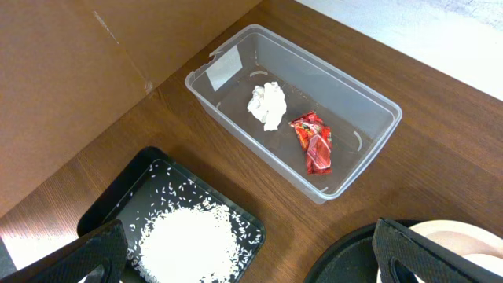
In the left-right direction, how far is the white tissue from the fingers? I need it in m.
0.023 right
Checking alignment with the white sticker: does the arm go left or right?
left
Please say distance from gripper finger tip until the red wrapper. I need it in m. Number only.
0.373
